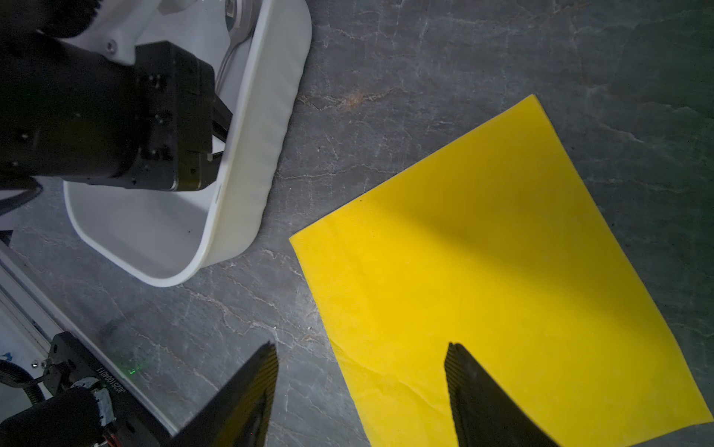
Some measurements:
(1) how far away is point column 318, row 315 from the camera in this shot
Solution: 8.2 in
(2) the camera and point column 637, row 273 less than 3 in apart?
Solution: no
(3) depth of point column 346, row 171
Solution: 8.0 in
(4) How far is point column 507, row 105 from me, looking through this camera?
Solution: 6.6 in
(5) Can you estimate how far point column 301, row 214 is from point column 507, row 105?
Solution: 6.7 in
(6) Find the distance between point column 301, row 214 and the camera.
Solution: 8.4 in
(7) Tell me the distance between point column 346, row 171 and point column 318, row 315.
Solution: 4.5 in
